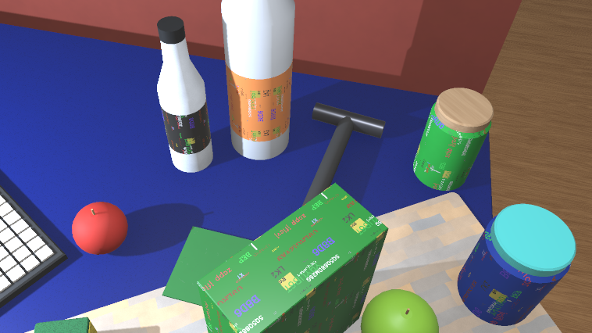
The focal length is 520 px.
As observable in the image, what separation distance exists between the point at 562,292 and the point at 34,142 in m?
1.592

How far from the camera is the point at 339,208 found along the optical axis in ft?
1.558

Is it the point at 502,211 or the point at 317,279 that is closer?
the point at 317,279

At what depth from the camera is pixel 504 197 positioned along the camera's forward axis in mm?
1905

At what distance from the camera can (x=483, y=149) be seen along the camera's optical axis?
2.619 feet

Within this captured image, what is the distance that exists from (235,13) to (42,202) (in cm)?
37.3

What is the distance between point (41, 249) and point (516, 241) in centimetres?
54.9

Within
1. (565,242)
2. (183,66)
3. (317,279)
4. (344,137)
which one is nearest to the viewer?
(317,279)

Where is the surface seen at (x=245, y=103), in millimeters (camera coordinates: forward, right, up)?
(683, -67, 83)

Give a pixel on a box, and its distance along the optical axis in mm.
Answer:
(294, 284), 424 mm

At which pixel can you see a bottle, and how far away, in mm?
[183, 100], 639 mm

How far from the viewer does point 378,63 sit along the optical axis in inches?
37.92

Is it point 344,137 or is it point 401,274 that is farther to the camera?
point 344,137

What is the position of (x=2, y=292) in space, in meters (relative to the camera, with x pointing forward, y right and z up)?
(0.600, -0.344, -0.148)

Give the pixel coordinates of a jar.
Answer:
[452,138]

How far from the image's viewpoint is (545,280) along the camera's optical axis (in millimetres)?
528

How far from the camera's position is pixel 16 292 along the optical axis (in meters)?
0.608

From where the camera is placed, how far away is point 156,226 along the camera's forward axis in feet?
2.246

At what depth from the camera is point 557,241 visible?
1.763ft

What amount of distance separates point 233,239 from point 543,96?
6.586ft
